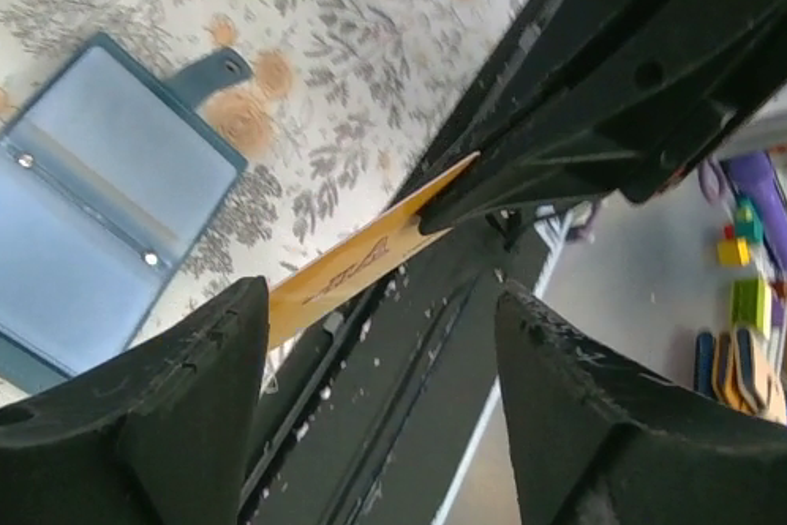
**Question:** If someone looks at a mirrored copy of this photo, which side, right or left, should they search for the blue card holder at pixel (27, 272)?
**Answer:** right

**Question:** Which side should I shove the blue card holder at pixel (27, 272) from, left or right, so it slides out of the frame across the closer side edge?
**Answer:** right

